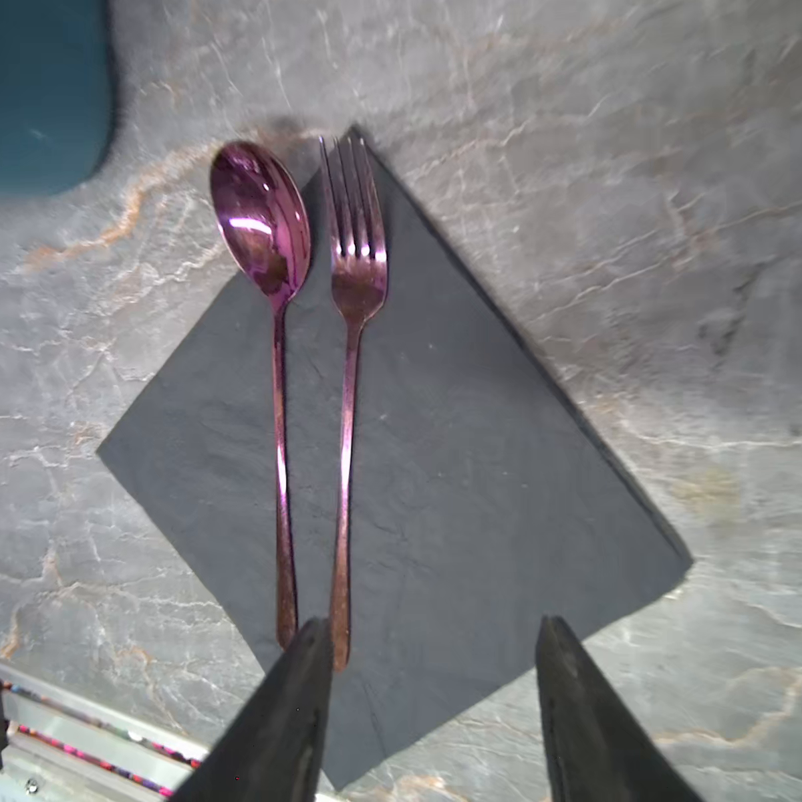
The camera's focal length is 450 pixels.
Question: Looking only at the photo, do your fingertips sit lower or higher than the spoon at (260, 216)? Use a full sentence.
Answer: The fingertips are lower in the photo.

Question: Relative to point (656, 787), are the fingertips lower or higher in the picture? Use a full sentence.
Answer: The fingertips are higher in the picture.

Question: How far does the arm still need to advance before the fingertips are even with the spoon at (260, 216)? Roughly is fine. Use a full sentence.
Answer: Looking down the gripper's axis, the fingertips are behind the spoon at (260, 216) by 11 centimetres.

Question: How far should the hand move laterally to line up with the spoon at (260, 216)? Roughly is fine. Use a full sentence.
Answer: The lateral offset of the spoon at (260, 216) from the gripper fingertips is 6 centimetres left.

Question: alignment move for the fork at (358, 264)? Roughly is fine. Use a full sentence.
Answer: To line the gripper up with the fork at (358, 264), it should move 3 centimetres left and 5 centimetres up.

